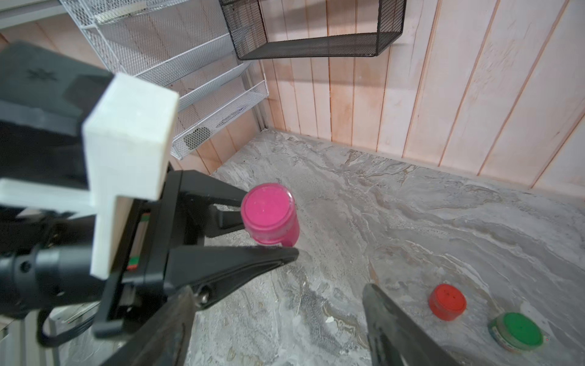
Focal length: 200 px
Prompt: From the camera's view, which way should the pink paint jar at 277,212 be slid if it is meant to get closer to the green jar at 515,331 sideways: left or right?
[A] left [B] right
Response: B

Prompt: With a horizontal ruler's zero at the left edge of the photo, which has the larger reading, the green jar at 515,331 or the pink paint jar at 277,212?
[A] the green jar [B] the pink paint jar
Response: A

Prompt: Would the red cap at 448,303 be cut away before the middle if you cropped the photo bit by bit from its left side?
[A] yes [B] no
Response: B

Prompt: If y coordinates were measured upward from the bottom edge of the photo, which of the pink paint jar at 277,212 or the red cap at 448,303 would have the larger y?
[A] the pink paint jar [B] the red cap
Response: A

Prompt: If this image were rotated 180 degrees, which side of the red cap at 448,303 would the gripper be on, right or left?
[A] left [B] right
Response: B

